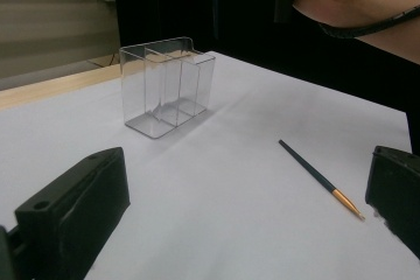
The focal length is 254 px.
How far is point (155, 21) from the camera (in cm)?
132.7
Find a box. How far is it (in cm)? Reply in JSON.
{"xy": [167, 84], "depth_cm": 29.8}
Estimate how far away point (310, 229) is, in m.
0.245
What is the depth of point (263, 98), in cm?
48.9
